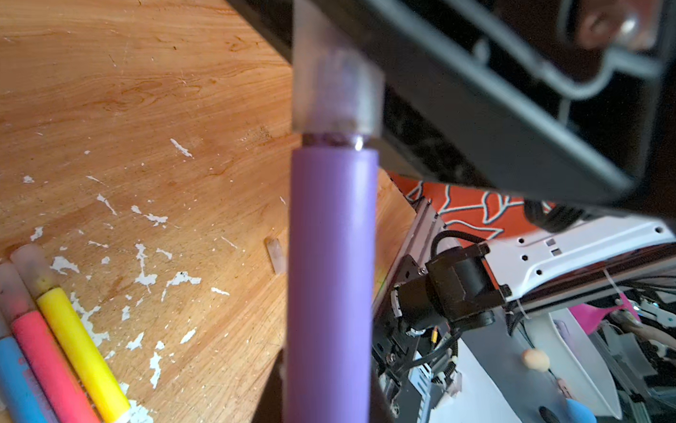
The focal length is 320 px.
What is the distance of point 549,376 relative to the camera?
0.74 meters

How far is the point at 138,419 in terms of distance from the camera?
0.762ft

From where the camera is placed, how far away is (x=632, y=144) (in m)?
0.05

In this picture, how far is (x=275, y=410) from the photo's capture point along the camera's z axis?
78 mm

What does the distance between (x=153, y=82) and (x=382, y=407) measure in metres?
0.41

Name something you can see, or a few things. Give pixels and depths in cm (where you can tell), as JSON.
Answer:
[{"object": "blue pen", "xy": [21, 394], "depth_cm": 18.8}, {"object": "clear cap", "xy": [337, 94]}]

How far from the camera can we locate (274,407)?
0.08 metres

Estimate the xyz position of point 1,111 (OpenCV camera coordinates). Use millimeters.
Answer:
(-282, -78, 241)

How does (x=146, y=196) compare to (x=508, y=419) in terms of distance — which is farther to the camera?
(x=508, y=419)

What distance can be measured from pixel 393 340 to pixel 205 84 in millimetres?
407

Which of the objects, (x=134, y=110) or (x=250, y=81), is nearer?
(x=134, y=110)

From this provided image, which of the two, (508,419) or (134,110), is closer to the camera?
(134,110)

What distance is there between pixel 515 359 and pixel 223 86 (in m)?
0.70

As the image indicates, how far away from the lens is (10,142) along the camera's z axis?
238 mm

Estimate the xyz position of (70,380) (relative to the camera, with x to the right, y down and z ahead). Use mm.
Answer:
(-175, 101, 206)

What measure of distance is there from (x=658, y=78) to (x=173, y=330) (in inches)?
12.15

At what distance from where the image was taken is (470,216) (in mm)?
736

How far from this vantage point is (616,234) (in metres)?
0.35
